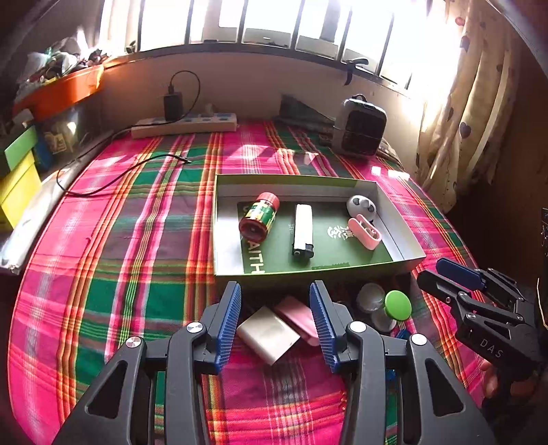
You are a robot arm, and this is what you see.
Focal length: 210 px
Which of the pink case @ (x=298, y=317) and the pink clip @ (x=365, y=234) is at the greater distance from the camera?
the pink clip

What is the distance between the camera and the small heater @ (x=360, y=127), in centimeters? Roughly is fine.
39cm

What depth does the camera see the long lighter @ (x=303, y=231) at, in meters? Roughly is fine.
0.24m

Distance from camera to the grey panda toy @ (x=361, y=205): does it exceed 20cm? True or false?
true

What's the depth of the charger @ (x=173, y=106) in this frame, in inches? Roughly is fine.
15in

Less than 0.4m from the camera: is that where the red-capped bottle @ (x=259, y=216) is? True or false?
true

